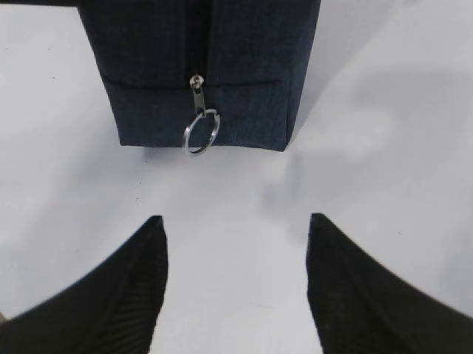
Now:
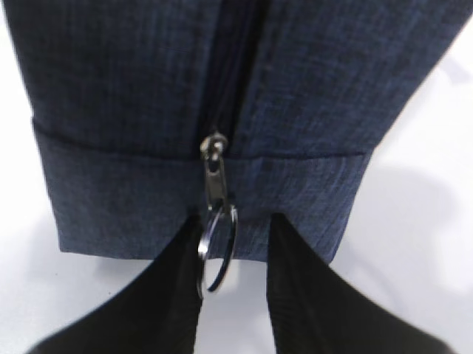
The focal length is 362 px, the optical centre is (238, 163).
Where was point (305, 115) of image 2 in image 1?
[240, 64]
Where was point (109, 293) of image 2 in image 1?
[153, 166]
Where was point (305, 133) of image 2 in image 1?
[243, 72]
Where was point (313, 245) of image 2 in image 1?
[269, 135]
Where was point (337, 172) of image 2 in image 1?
[267, 91]
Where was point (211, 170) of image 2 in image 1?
[196, 93]
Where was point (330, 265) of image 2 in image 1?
[287, 149]
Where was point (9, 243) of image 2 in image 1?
[90, 140]
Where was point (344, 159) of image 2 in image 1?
[269, 84]
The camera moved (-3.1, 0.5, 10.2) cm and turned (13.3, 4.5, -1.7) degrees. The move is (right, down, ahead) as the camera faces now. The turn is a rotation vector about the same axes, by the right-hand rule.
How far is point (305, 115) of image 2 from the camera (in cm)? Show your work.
Match in image 1: (240, 64)
Lens distortion: small
Without the rotation = (240, 64) rotated by (-13.3, -4.5, 1.7) degrees = (213, 150)
Parallax in x = 213 − 305 = -92 px
Pixels from centre = 213 − 238 = -25 px
Depth = (focal length × move right − pixels from centre × move ahead) ÷ parallax = (362 × (-3.1) − (-25) × 10.2) ÷ (-92) = (-1122.2 − (-255)) ÷ (-92) = -867.2 ÷ (-92) = 9.4 cm
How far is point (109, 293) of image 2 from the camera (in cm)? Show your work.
Match in image 1: (153, 166)
Lens distortion: small
Without the rotation = (153, 166) rotated by (-13.3, -4.5, 1.7) degrees = (118, 250)
Parallax in y = 250 − 293 = -43 px
Pixels from centre = 250 − 163 = 87 px
Depth = (focal length × move down − pixels from centre × move ahead) ÷ parallax = (362 × 0.5 − 87 × 10.2) ÷ (-43) = (181 − 887.4) ÷ (-43) = -706.4 ÷ (-43) = 16.4 cm
